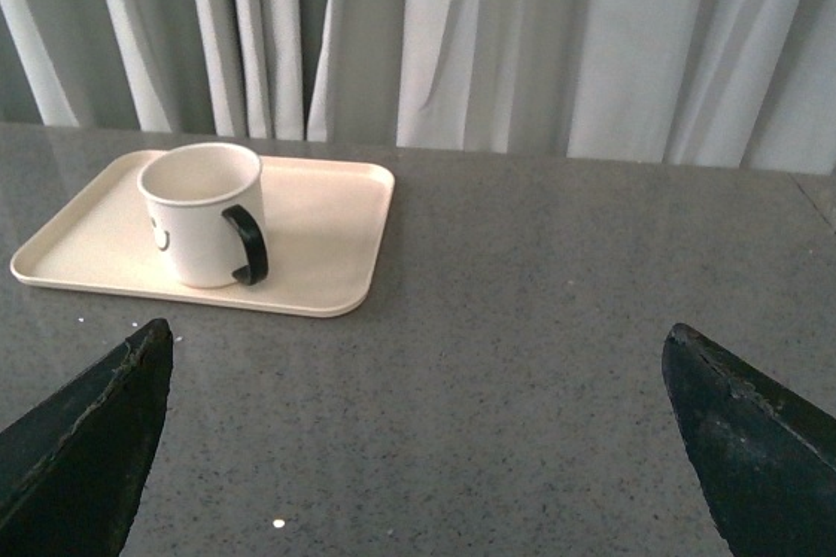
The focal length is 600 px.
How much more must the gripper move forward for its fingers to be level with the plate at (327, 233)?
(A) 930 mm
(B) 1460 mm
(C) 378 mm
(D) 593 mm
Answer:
(C) 378 mm
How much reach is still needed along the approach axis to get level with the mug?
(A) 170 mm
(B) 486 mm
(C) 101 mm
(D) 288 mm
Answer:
(D) 288 mm
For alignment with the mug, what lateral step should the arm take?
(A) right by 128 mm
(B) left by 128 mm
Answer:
(B) left by 128 mm
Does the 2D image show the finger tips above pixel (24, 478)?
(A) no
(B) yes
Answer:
(B) yes
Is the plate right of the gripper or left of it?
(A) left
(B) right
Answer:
(A) left
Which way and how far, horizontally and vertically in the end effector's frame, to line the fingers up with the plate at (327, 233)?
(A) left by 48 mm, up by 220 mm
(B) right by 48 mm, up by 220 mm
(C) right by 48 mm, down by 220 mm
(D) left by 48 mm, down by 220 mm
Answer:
(D) left by 48 mm, down by 220 mm
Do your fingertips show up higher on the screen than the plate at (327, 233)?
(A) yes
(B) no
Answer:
(B) no
